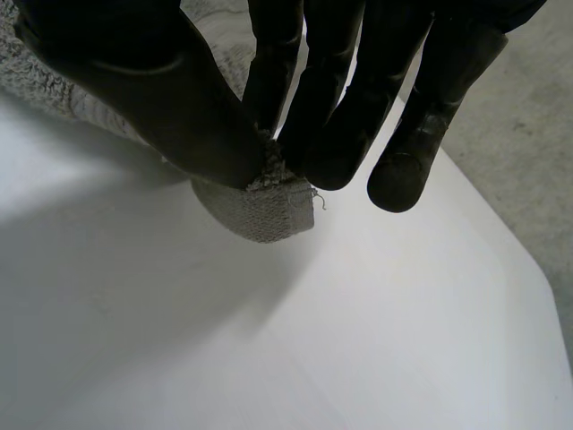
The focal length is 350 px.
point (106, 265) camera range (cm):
13
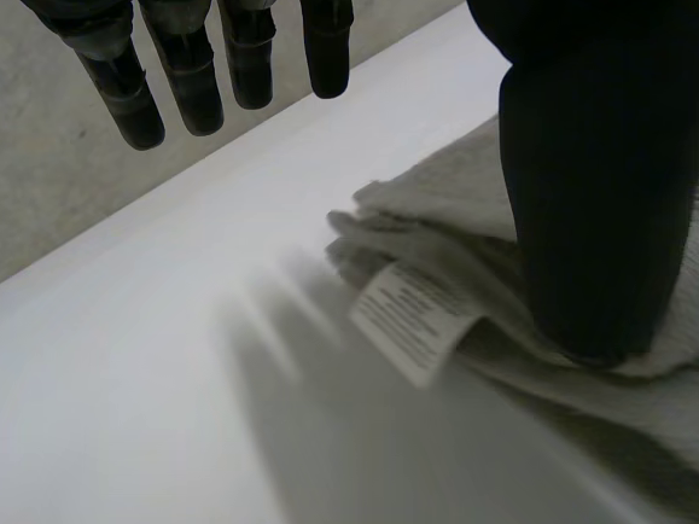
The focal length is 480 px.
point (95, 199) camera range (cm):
60
